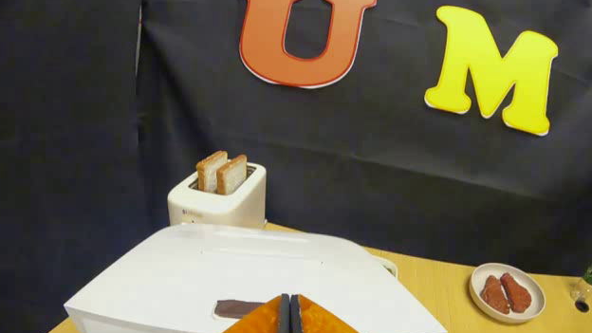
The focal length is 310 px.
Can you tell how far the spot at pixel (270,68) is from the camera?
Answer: 65.5cm
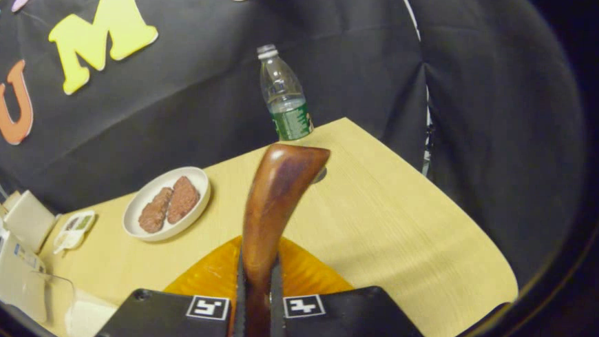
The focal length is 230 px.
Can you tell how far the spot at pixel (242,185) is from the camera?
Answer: 40.0cm
